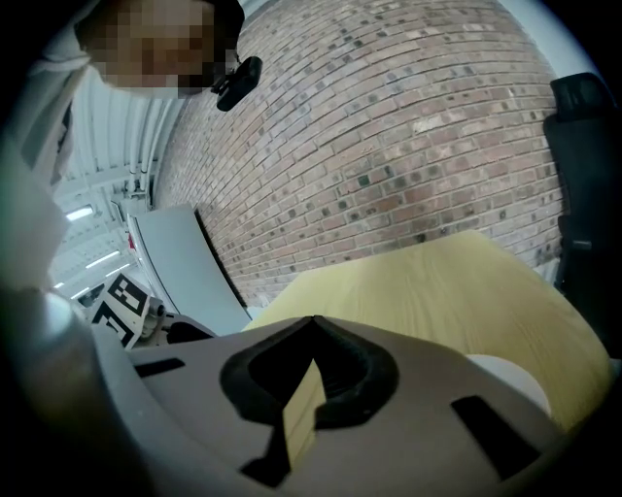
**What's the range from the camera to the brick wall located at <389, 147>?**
The z-distance from the camera to the brick wall located at <389, 147> is 46.2cm.

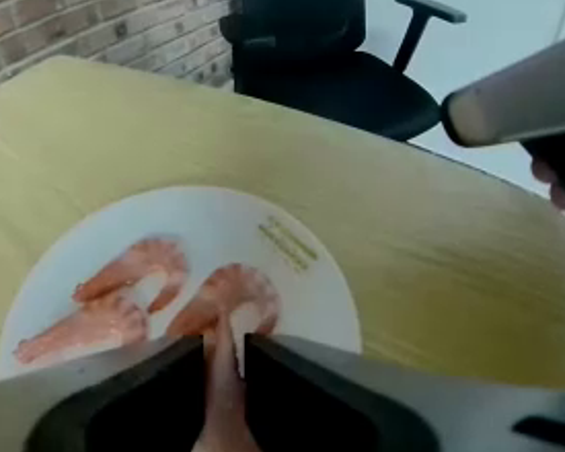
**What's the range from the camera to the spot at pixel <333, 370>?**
The z-distance from the camera to the spot at pixel <333, 370> is 8.4cm.

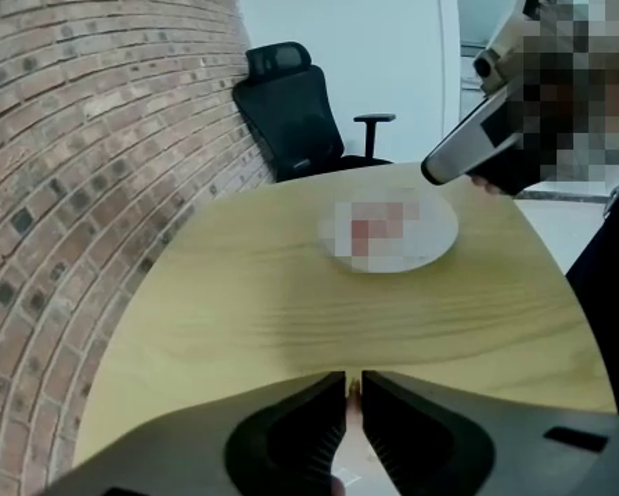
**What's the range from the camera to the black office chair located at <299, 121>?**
The z-distance from the camera to the black office chair located at <299, 121> is 105.5cm.

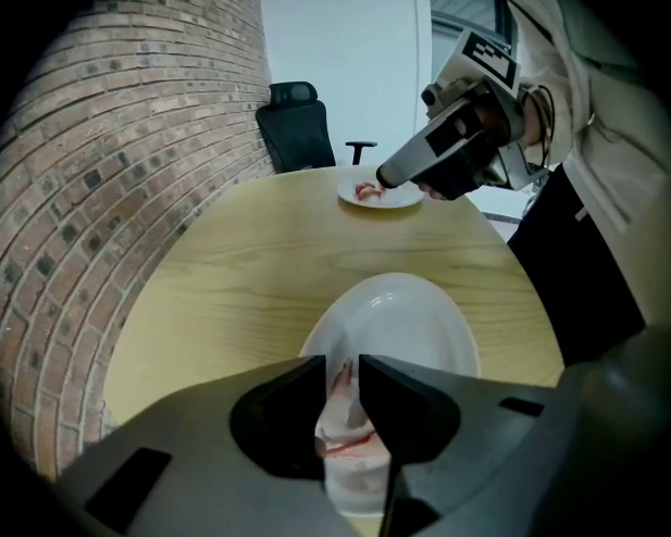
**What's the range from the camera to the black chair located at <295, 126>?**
The z-distance from the camera to the black chair located at <295, 126> is 88.9cm.

